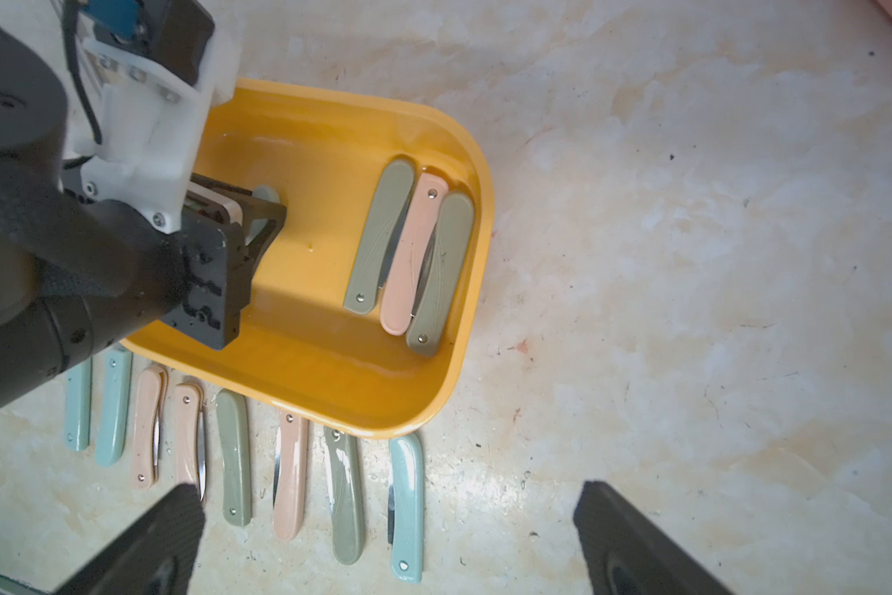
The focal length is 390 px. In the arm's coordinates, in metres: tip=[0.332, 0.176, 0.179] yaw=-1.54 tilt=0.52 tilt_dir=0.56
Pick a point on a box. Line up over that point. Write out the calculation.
Box: pixel (326, 376)
Spot straight below the gripper: (452, 367)
Error right in the image ≈ -0.083 m
Error up in the image ≈ -0.020 m
Image right, in the arm's axes = (cos(yaw), sin(yaw)) = (cos(-1.54), sin(-1.54)) = (0.031, -1.000)
Image up, in the arm's axes = (-sin(yaw), cos(yaw)) = (1.000, 0.031)
Move = error right * image right + error up * image up = -0.083 * (0.031, -1.000) + (-0.020) * (1.000, 0.031) = (-0.023, 0.082) m
Target = tip + move = (0.332, 0.176) + (-0.023, 0.082) = (0.309, 0.258) m
Distance to move = sqrt((-0.023)^2 + 0.082^2) = 0.085 m
Already lined up (within 0.02 m)? 0.085 >= 0.02, so no
